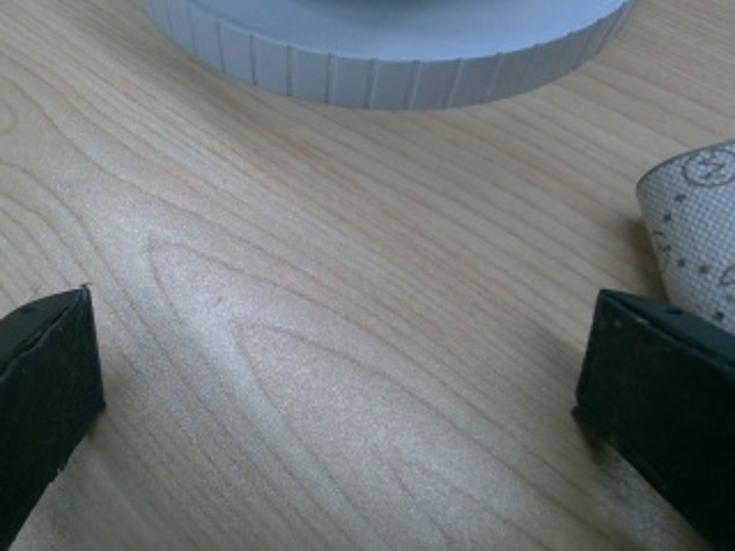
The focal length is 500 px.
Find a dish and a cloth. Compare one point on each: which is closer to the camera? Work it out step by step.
Dish: pixel (384, 58), depth ≈ 11.6 cm
Cloth: pixel (717, 246), depth ≈ 8.7 cm
Depths: 8.7 < 11.6
Closer to the camera: cloth
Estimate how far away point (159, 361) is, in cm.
9.8
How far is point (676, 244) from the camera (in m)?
0.093
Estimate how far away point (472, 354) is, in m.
0.099
